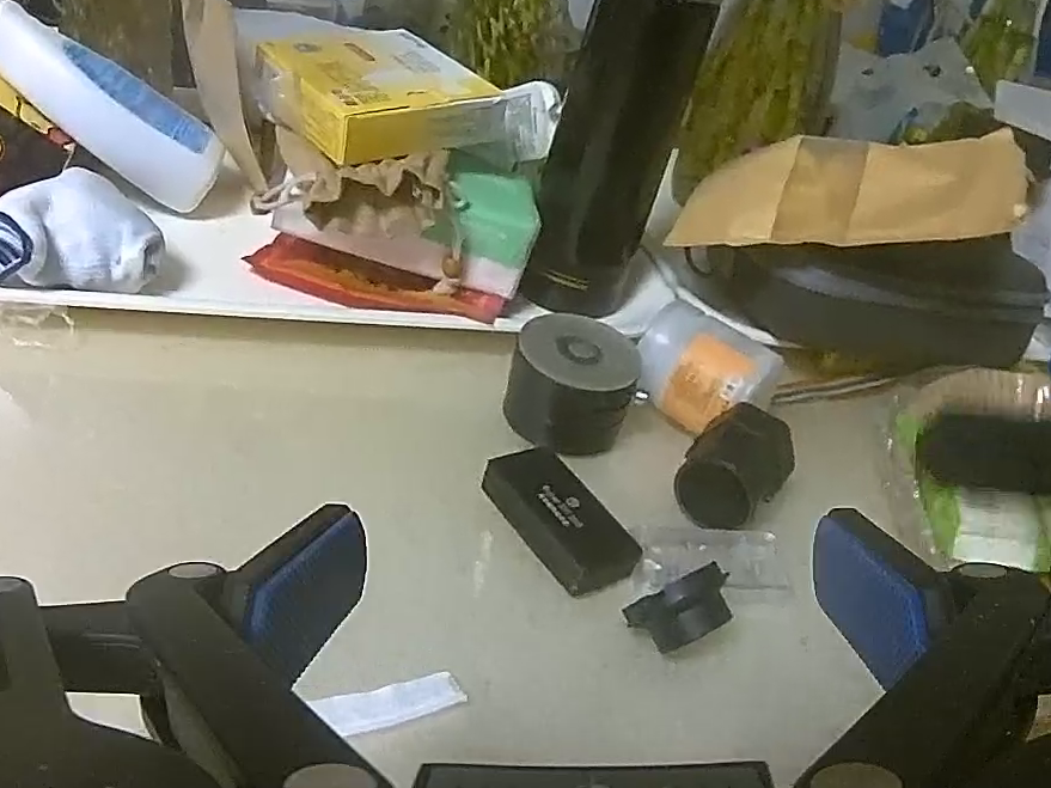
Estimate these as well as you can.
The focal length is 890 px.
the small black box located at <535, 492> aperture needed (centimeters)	3.4
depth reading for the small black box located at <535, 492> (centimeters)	34.9
